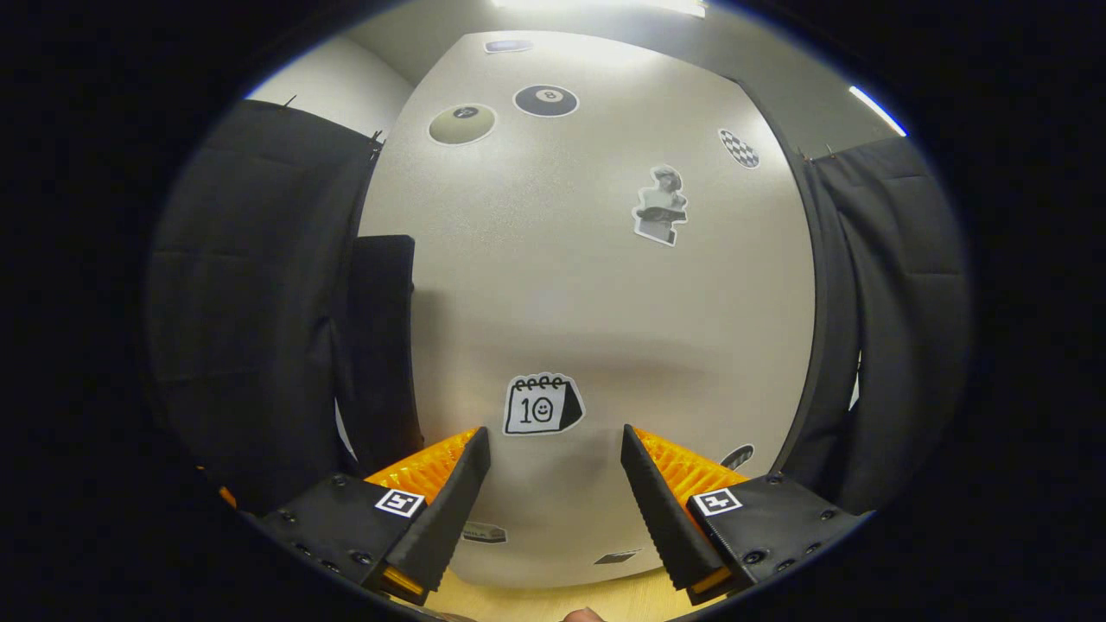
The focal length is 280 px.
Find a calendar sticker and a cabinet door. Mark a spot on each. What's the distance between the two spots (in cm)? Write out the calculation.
Calendar sticker: at (542, 404), depth ≈ 14.6 cm
Cabinet door: at (597, 284), depth ≈ 14.7 cm
Gap across the image ≈ 8.1 cm
Depth gap = 14.7 - 14.6 = 0.1 cm
Straight-line distance = √(gap across the image² + depth gap²) = √(8.1² + 0.1²) = 8.1 cm
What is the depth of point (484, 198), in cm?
13.7
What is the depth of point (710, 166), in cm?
15.5
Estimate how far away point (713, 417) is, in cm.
16.2
